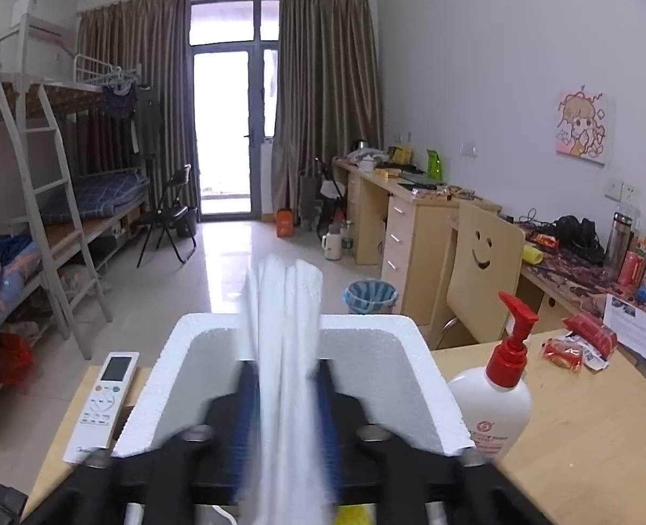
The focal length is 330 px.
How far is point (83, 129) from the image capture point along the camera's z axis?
8.929ft

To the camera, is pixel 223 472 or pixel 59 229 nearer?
pixel 223 472

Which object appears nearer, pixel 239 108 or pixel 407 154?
pixel 407 154

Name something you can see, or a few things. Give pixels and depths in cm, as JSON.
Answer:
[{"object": "open white foam box", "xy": [393, 388], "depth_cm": 21.0}, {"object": "folded white tissue wad", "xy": [284, 394], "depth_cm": 9.8}]

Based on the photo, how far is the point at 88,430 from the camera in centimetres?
24.6

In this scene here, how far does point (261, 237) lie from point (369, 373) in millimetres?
2982

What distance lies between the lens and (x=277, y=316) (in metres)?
0.128

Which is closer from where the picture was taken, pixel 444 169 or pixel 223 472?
pixel 223 472

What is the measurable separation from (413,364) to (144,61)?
3.725 metres

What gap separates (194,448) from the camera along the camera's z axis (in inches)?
2.62

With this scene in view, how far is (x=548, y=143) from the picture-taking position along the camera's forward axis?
3.979ft

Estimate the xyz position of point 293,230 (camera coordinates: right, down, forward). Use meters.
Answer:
(-0.294, -0.324, 3.341)

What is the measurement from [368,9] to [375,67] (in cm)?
71.8

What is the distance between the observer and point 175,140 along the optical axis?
9.938 feet

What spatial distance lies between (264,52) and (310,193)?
5.545 feet

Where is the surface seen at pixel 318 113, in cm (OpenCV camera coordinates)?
(-0.9, -156.0, 320.6)

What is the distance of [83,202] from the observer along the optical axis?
2.290 meters

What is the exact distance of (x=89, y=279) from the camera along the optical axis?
5.489 feet
